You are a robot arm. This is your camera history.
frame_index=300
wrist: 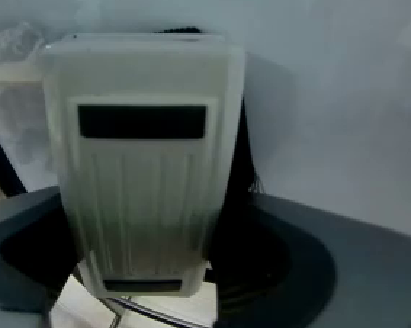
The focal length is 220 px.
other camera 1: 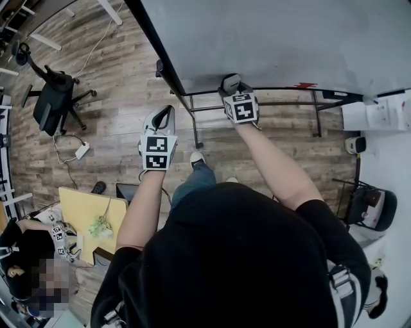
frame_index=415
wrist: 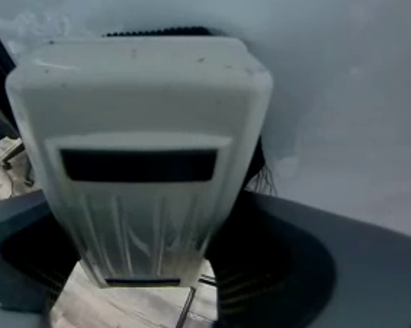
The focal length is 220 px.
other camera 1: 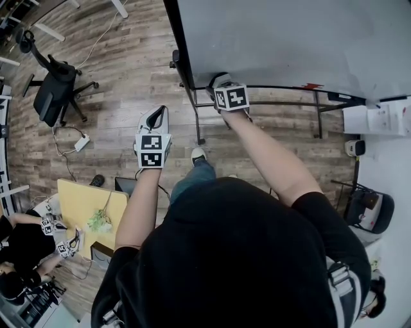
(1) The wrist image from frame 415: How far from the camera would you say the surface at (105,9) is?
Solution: 0.057m.
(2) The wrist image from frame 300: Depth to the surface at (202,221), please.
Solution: 0.085m.
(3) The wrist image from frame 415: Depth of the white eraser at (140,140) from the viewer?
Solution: 0.050m.
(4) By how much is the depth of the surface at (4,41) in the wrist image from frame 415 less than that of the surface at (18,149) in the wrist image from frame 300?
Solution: 0.079m.
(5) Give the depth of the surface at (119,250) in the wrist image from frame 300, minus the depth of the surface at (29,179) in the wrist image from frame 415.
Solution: -1.197m.
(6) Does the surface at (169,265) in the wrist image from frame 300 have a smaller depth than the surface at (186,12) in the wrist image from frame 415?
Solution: No.
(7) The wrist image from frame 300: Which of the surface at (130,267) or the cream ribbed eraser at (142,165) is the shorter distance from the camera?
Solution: The cream ribbed eraser at (142,165).
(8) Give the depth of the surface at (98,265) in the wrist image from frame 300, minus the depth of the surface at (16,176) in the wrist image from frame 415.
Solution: -1.254m.
